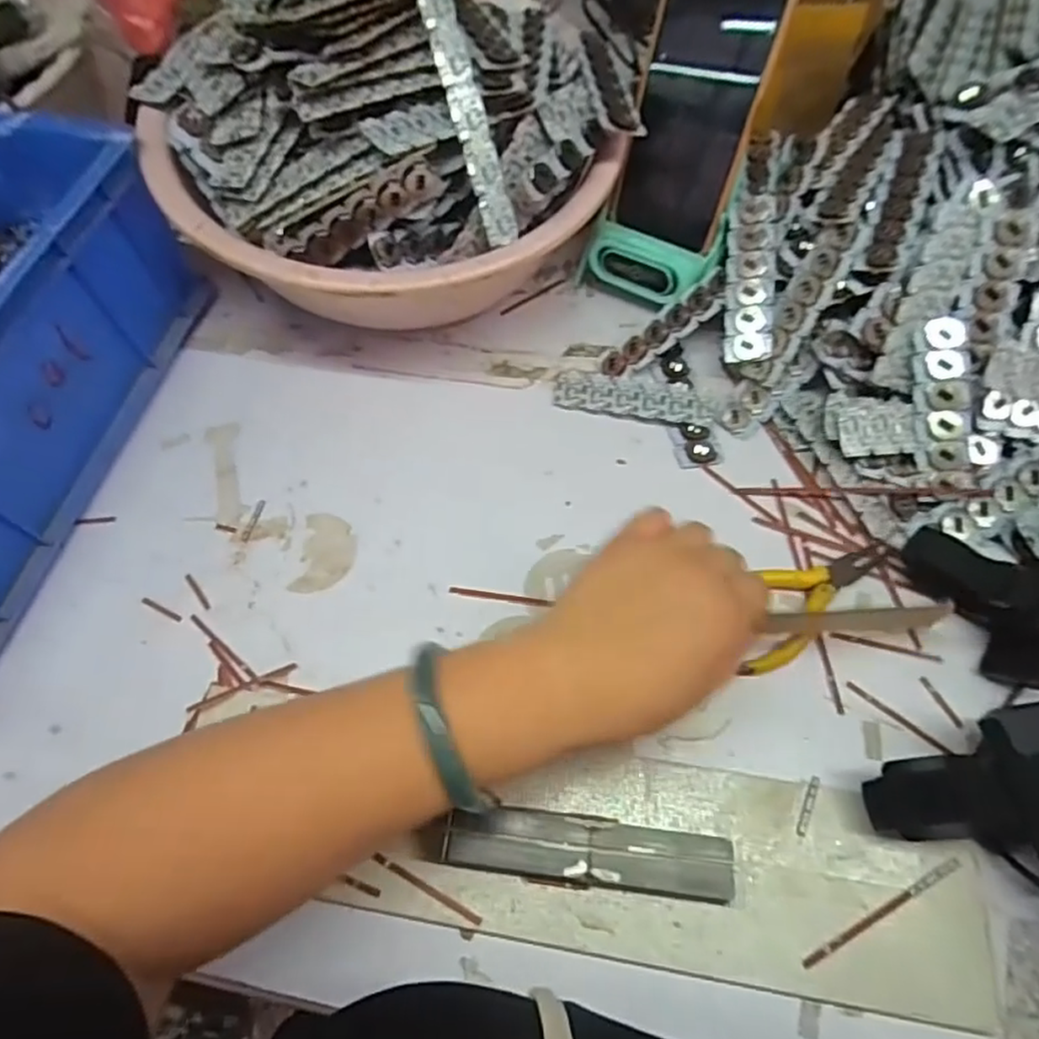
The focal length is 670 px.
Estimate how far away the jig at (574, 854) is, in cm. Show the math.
Edge pixels: (420, 830), (734, 870)
True size ≈ 15.1 cm
Size in the image = √((734 − 420)² + (870 − 830)²) = 317 px
Depth = focal length × true size / size in the image = 670 × 15.1 / 317 = 31.9 cm
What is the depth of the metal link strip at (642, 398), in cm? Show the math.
Edge pixels: (553, 388), (714, 412)
True size ≈ 11.2 cm
Size in the image = √((714 − 553)² + (412 − 388)²) = 163 px
Depth = focal length × true size / size in the image = 670 × 11.2 / 163 = 46.0 cm
